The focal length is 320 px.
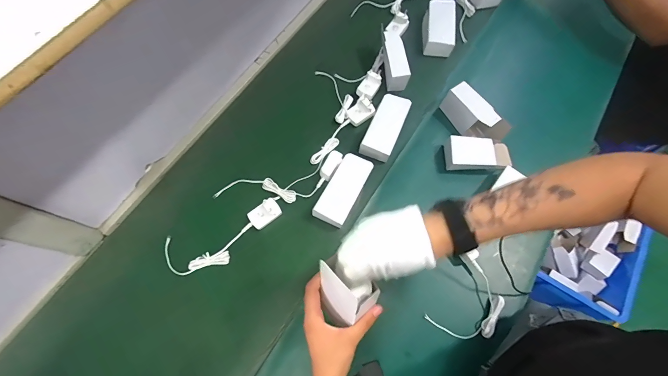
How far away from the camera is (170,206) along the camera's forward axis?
0.733 m

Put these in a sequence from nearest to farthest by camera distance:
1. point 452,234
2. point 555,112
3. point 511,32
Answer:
point 452,234 < point 511,32 < point 555,112

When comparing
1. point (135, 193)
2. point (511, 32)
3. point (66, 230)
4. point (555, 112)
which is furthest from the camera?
point (555, 112)

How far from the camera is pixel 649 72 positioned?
0.801 meters

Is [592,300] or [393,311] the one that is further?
[592,300]

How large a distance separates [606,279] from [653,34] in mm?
732

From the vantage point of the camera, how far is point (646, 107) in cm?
88.7

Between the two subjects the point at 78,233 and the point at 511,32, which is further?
the point at 511,32

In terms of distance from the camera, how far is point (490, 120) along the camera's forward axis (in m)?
0.658

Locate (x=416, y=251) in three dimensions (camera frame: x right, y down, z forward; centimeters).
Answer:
(8.3, 6.3, 31.6)

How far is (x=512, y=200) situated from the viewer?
12.35 inches

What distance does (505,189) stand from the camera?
1.056 ft

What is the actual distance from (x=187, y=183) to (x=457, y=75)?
0.741 meters

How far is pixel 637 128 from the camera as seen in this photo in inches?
38.47

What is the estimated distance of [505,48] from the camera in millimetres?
949

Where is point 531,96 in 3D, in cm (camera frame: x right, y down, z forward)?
(68.3, -31.7, 109.4)

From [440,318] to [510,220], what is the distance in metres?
0.343

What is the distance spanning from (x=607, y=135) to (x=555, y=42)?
0.388m

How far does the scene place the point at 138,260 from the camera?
657mm

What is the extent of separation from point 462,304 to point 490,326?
55 mm

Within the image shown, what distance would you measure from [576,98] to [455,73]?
483 millimetres

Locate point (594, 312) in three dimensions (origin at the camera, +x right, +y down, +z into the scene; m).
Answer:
(0.769, 0.368, 0.934)

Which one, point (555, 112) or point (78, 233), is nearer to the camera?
point (78, 233)
